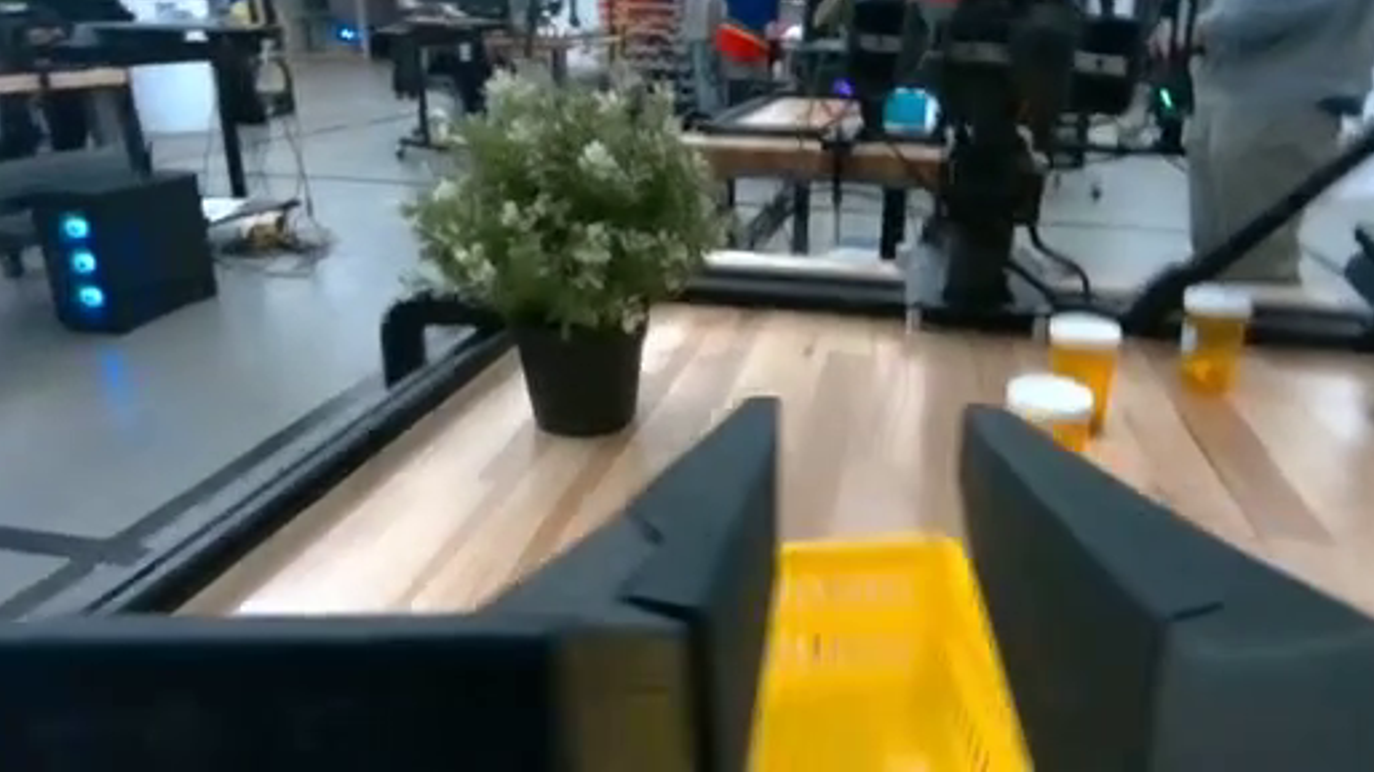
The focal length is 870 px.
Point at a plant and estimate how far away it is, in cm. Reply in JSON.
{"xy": [568, 228], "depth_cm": 48.0}
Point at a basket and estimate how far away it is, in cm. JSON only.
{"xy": [883, 679], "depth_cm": 34.7}
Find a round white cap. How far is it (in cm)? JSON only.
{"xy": [1078, 329], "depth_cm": 55.9}
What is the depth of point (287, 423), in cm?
228.3
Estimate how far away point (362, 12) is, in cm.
467.0
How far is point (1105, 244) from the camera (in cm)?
321.7
